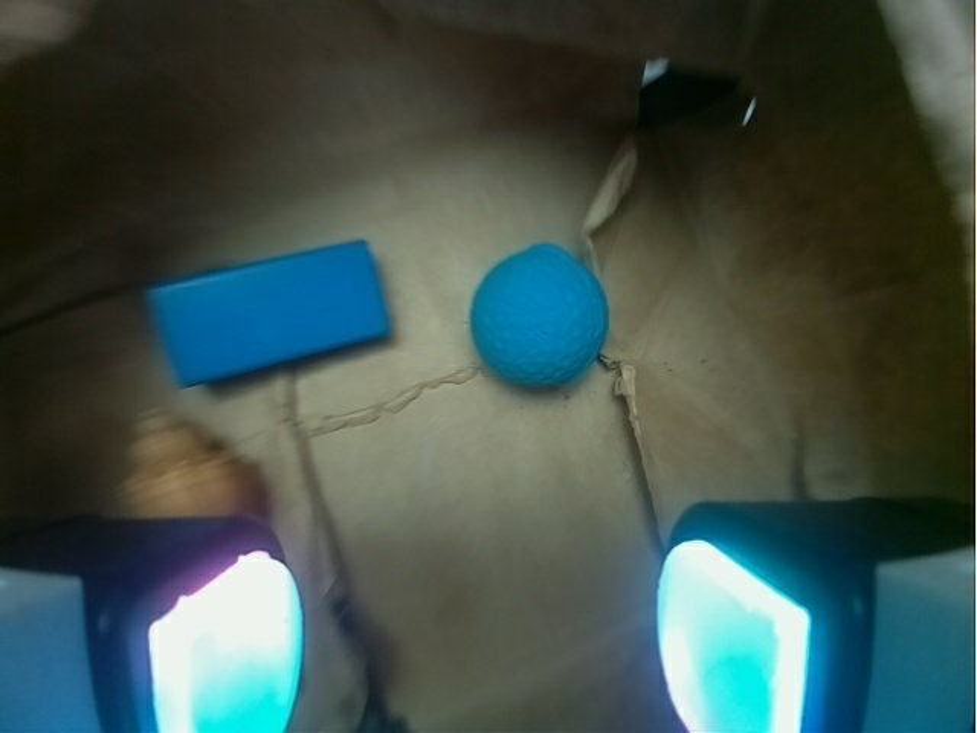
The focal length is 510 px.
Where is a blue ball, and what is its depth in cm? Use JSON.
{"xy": [539, 316], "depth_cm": 13.6}
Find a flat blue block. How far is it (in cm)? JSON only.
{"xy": [270, 313], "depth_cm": 14.4}
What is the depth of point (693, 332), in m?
0.174
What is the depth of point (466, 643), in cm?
15.7
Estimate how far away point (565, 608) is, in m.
0.161
